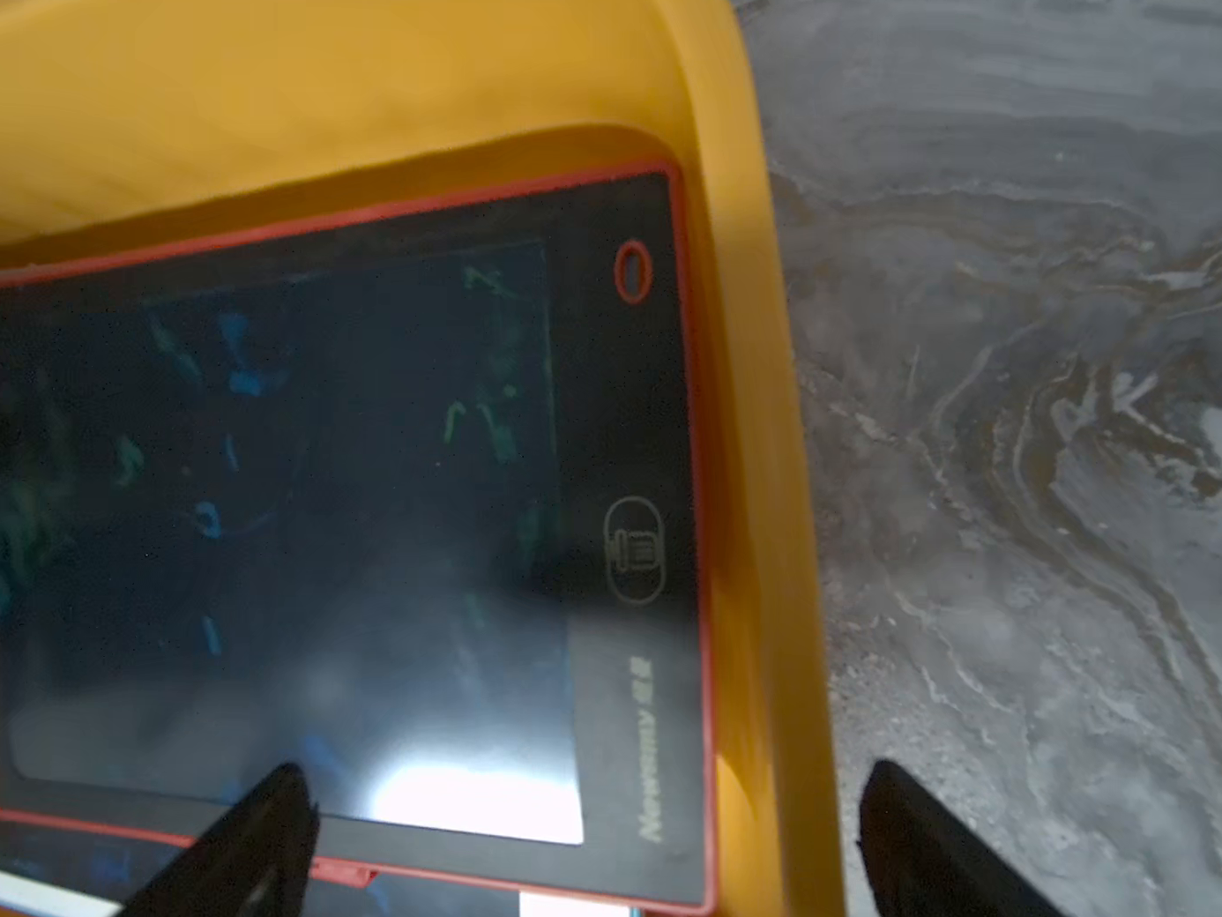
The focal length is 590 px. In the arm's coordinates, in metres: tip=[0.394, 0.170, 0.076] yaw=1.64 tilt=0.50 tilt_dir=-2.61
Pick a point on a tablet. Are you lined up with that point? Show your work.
Tablet: pixel (301, 465)
Where the gripper would land: (618, 755)
Gap right in the picture ≈ -0.073 m
Gap up in the picture ≈ 0.050 m
Picture right, in the arm's axes = (cos(yaw), sin(yaw)) = (cos(1.64), sin(1.64)) = (-0.069, 0.998)
Picture up, in the arm's axes = (-sin(yaw), cos(yaw)) = (-0.998, -0.069)
Move = gap right × picture right + gap up × picture up = -0.073 × (-0.069, 0.998) + 0.050 × (-0.998, -0.069) = (-0.045, -0.076) m
Goal = tip + move = (0.394, 0.170) + (-0.045, -0.076) = (0.349, 0.094) m
Length of the move = √((-0.045)² + (-0.076)²) = 0.088 m
Lined up (within 0.02 m)? 0.088 ≥ 0.02, so no
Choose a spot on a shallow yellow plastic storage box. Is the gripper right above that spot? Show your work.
Shallow yellow plastic storage box: pixel (149, 94)
Where the gripper would land: (618, 755)
Gap right in the picture ≈ -0.098 m
Gap up in the picture ≈ 0.121 m
Picture right, in the arm's axes = (cos(yaw), sin(yaw)) = (cos(1.64), sin(1.64)) = (-0.069, 0.998)
Picture up, in the arm's axes = (-sin(yaw), cos(yaw)) = (-0.998, -0.069)
Move = gap right × picture right + gap up × picture up = -0.098 × (-0.069, 0.998) + 0.121 × (-0.998, -0.069) = (-0.114, -0.106) m
Goal = tip + move = (0.394, 0.170) + (-0.114, -0.106) = (0.280, 0.064) m
Length of the move = √((-0.114)² + (-0.106)²) = 0.156 m
Lined up (within 0.02 m)? 0.156 ≥ 0.02, so no
